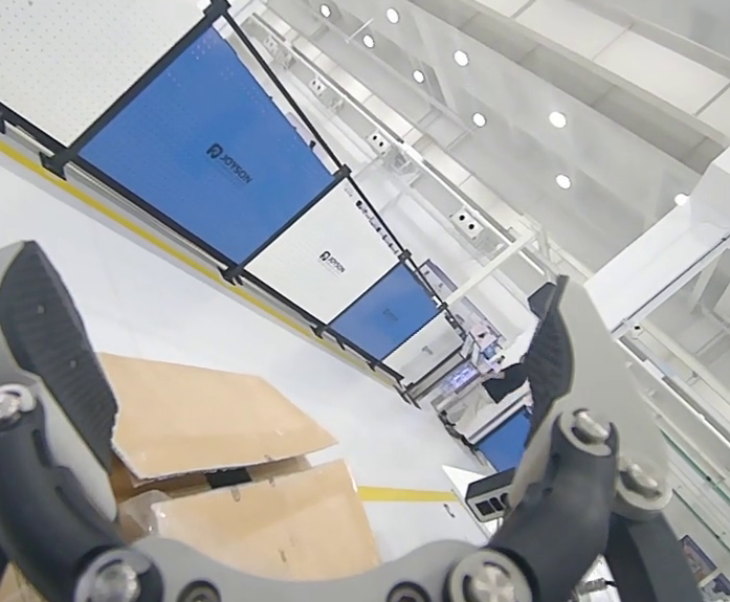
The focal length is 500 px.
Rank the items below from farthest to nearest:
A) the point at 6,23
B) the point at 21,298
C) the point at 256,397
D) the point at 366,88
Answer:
the point at 366,88 → the point at 6,23 → the point at 256,397 → the point at 21,298

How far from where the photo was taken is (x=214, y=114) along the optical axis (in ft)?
8.331

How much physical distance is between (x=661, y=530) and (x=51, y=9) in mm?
2458

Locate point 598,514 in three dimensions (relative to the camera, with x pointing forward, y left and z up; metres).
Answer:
(0.076, -0.033, -0.030)

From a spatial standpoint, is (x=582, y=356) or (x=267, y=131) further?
(x=267, y=131)

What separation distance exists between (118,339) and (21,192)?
30.23 inches

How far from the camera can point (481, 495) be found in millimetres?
569

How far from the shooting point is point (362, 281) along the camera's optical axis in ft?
14.793

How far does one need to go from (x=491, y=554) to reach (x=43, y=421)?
68 mm

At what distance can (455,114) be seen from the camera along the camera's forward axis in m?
6.905

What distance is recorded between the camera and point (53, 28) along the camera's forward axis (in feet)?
5.994

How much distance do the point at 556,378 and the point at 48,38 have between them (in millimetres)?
2466

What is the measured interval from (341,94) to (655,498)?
6.840 meters

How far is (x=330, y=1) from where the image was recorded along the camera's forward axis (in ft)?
21.603

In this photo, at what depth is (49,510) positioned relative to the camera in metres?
0.066

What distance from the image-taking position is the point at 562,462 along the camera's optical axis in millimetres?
83

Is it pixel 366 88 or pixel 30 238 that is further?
pixel 366 88

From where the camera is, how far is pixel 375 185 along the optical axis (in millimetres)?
6540

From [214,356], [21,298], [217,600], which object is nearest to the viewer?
[217,600]

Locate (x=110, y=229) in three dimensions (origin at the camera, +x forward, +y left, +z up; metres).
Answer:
(2.399, 1.295, 0.359)

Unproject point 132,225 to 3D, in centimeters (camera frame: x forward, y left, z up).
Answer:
(264.9, 129.6, 41.8)

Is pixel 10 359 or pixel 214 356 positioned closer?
pixel 10 359

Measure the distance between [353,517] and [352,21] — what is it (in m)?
7.352
